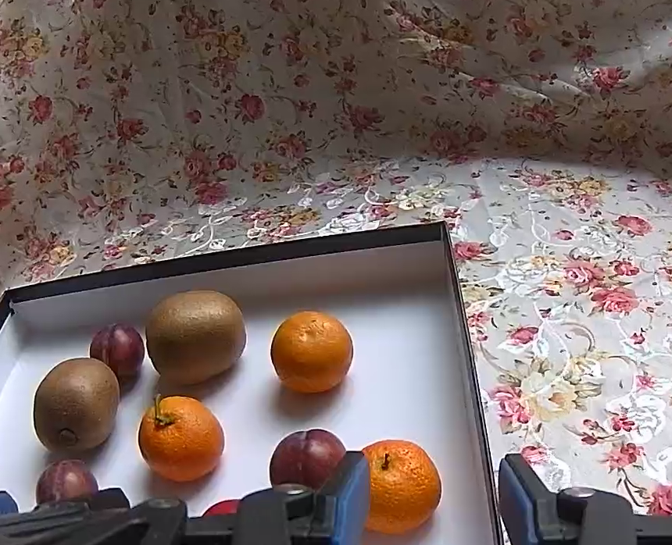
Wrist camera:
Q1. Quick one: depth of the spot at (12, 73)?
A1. About 0.428 m.

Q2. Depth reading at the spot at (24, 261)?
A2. About 0.488 m.

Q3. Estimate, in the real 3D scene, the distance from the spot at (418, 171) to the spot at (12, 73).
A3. About 0.366 m.

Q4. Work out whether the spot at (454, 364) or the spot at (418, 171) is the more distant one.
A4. The spot at (418, 171).

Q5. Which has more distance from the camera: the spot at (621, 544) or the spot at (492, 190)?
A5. The spot at (492, 190).

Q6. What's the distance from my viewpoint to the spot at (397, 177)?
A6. About 0.478 m.

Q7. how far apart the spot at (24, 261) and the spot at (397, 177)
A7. About 0.347 m.

